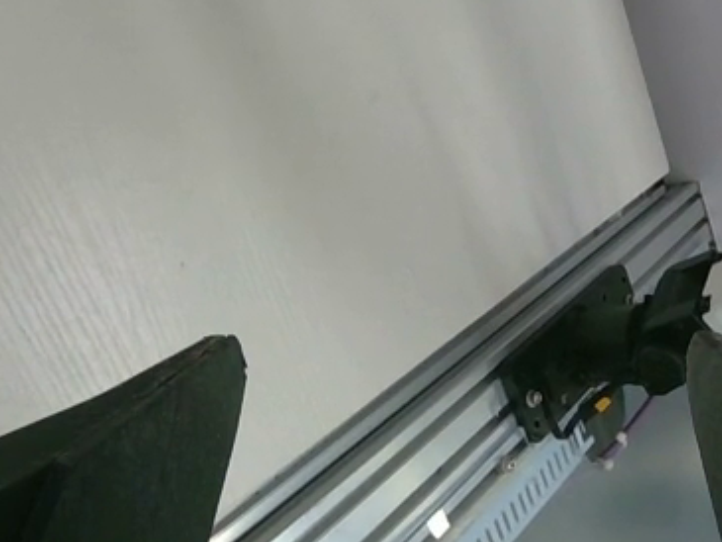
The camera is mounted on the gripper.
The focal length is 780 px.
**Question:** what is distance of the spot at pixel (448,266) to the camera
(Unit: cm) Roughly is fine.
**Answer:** 55cm

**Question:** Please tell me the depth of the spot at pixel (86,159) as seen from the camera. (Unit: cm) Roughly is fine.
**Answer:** 38cm

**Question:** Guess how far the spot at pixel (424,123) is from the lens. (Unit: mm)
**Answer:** 540mm

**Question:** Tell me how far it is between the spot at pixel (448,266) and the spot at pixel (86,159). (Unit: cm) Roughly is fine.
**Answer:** 26cm

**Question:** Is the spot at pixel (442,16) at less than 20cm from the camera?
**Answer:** No

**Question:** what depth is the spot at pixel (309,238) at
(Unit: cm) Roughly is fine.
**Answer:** 47cm

